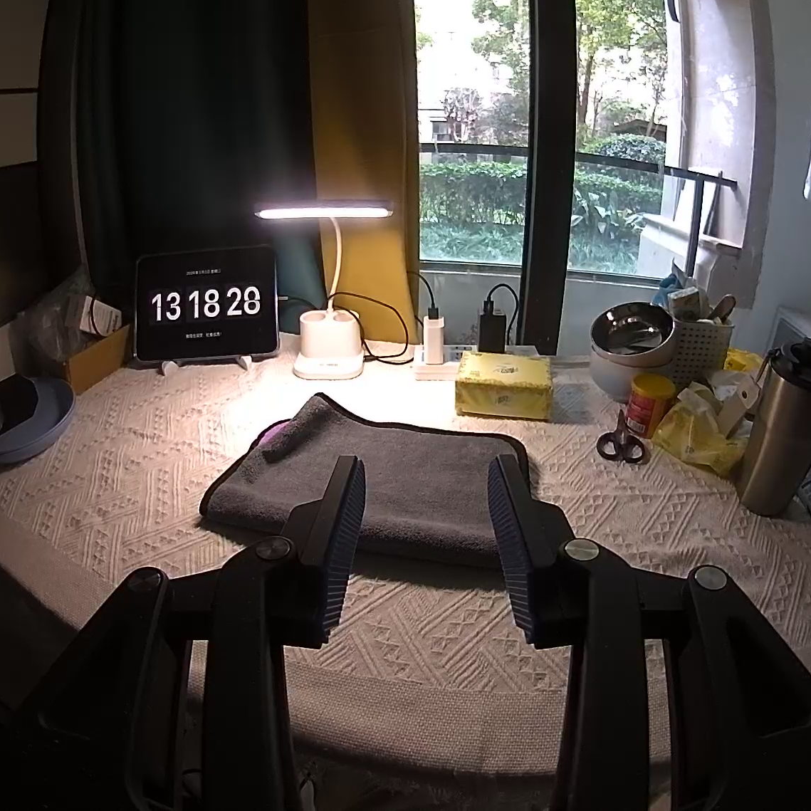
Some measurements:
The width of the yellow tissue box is 118 millimeters.
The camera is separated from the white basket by 534 millimeters.
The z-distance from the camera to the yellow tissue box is 530 millimeters.
